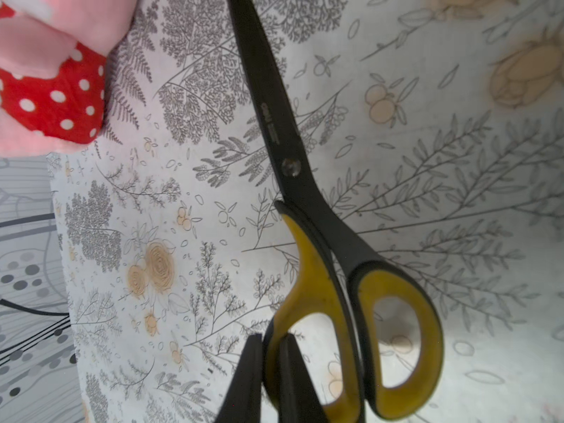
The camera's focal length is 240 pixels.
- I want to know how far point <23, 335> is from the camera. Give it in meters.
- 0.312 meters
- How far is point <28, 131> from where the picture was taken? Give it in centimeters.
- 16.4 centimeters
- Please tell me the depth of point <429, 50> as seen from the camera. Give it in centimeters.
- 9.8 centimeters
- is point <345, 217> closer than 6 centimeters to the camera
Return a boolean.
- false
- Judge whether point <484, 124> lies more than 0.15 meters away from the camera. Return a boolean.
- false
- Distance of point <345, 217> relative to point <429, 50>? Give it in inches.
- 2.8 inches
